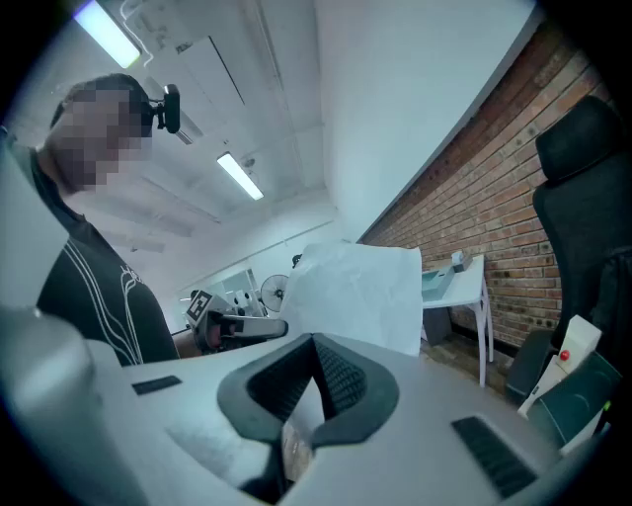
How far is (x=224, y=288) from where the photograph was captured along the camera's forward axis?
3632 millimetres

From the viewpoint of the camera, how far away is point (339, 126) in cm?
145.0

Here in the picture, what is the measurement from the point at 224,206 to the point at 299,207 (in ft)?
5.774

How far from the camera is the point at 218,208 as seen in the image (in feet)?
9.906

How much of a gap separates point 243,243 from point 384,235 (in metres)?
3.108

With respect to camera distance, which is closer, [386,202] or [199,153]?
[386,202]

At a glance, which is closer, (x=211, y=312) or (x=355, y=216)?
(x=211, y=312)

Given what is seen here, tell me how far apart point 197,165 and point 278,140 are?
1315 millimetres

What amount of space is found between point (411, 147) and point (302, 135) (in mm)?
1847

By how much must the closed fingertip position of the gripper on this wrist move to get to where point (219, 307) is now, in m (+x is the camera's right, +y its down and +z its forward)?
(-0.166, 0.042, 0.125)

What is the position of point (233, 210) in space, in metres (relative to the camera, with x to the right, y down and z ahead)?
(-2.121, -1.124, 3.456)

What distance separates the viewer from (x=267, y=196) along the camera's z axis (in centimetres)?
325.8

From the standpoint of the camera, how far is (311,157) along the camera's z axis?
2488mm

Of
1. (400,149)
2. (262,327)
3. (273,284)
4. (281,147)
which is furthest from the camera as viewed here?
(273,284)

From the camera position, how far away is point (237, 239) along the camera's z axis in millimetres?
3452

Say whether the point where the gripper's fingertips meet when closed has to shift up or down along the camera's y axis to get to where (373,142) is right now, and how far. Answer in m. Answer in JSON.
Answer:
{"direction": "up", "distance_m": 1.032}

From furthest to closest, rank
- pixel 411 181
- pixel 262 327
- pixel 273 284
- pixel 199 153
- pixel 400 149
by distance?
pixel 273 284, pixel 199 153, pixel 411 181, pixel 400 149, pixel 262 327

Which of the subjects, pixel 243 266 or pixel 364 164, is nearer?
pixel 364 164

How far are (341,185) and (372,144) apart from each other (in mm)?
1321

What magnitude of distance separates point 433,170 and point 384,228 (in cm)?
113.3

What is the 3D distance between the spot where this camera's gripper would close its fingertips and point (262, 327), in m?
0.119

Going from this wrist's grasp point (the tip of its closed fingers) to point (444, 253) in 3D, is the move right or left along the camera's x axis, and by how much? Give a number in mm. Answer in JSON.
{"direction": "right", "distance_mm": 1039}

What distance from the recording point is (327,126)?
171.8 cm

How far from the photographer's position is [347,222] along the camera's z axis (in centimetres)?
305.1

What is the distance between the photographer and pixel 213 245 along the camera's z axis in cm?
348.2

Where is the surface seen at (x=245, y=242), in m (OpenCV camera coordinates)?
(-1.732, -0.299, 3.432)

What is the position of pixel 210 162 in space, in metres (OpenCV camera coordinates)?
(-1.635, -1.431, 1.809)
